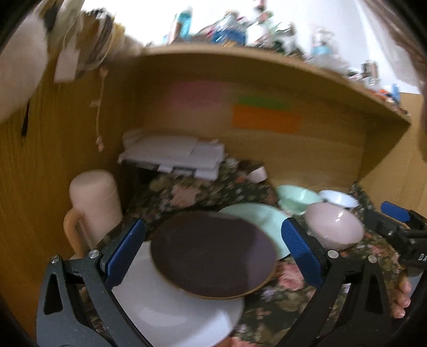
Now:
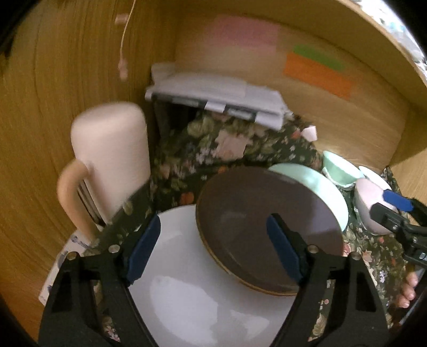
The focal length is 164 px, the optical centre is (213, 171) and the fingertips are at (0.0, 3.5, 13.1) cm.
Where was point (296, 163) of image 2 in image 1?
[247, 202]
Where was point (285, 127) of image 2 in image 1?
[228, 175]
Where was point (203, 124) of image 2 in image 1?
[160, 181]
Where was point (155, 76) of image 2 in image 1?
[125, 143]
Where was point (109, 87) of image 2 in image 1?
[91, 157]
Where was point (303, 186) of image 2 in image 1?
[245, 222]
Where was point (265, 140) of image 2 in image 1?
[211, 188]
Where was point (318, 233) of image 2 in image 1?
[256, 259]
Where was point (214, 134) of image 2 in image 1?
[170, 188]
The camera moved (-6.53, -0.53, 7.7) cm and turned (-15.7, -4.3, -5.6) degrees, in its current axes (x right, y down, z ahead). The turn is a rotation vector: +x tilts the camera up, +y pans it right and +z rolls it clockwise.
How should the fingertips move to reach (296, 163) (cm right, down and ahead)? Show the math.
In image 1: (247, 202)
Lens distortion: too large to triangulate
Depth ~ 31.5 cm
Right of the camera ~ 17.6 cm
Down from the camera ~ -1.8 cm
Offset = (right, down, depth) - fingertips = (17.6, -1.8, 31.5) - (0.0, 3.5, 13.1) = (17.6, -5.3, 18.4) cm
Between the fingers? no
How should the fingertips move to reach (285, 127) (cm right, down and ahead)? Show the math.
In image 1: (228, 175)
Lens distortion: too large to triangulate
Depth ~ 26.2 cm
Right of the camera ~ 12.7 cm
Down from the camera ~ -7.9 cm
Offset = (right, down, depth) - fingertips = (12.7, -7.9, 26.2) - (0.0, 3.5, 13.1) = (12.7, -11.4, 13.1) cm
Between the fingers? no
